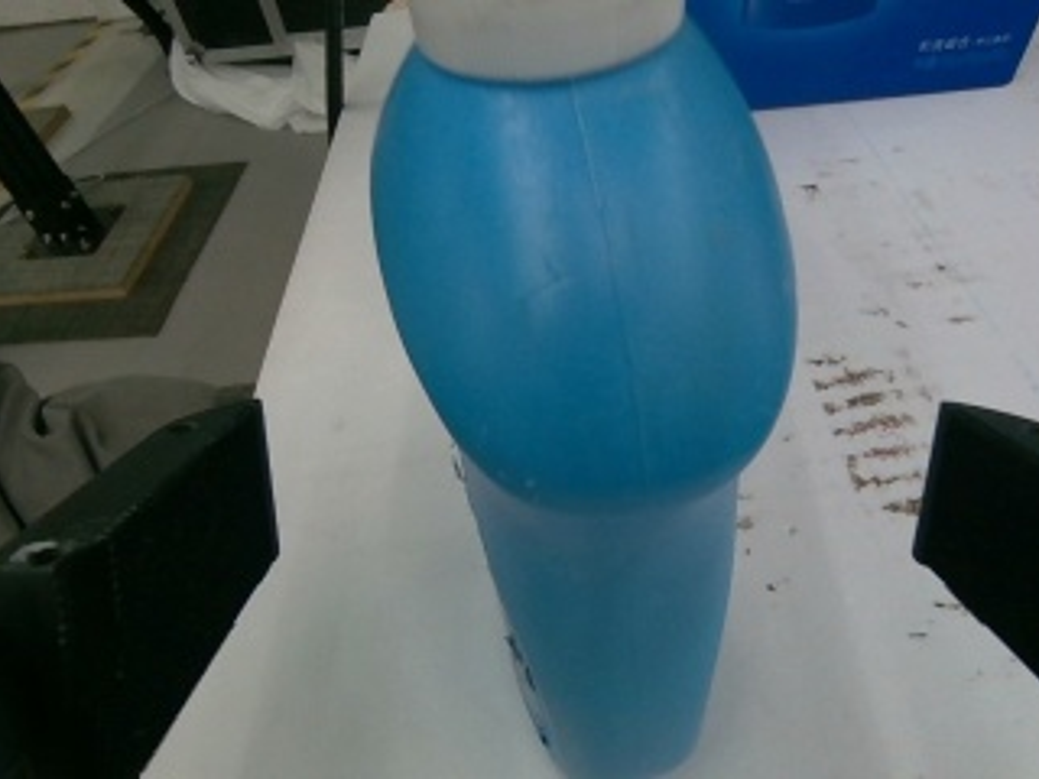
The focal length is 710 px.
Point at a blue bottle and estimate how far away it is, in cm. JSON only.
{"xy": [586, 374], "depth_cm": 7.4}
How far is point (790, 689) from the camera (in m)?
0.20
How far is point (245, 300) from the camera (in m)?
1.39
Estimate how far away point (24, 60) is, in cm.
235.6
